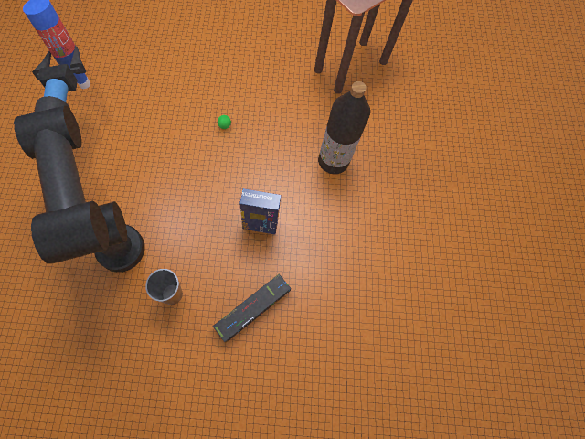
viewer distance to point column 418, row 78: 128.9cm
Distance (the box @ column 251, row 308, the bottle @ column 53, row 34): 78.0cm
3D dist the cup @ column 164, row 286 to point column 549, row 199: 104.5cm
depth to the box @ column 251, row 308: 96.4cm
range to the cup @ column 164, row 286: 98.3cm
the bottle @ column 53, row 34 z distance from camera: 88.9cm
